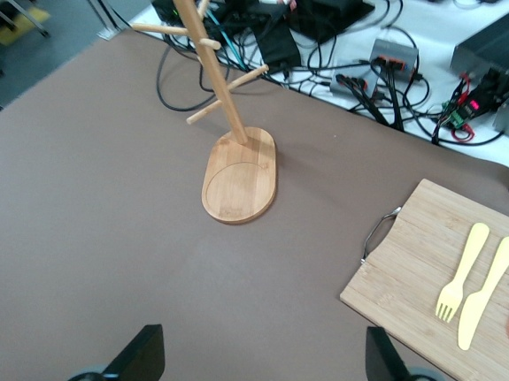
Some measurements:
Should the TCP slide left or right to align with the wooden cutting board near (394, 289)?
right
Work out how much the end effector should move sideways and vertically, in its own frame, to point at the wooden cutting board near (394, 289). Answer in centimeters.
right: 15.9cm and down: 6.6cm
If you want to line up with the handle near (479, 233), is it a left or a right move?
right
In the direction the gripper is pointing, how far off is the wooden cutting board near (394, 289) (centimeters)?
~30.3cm
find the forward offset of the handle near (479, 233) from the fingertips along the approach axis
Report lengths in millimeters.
~319mm
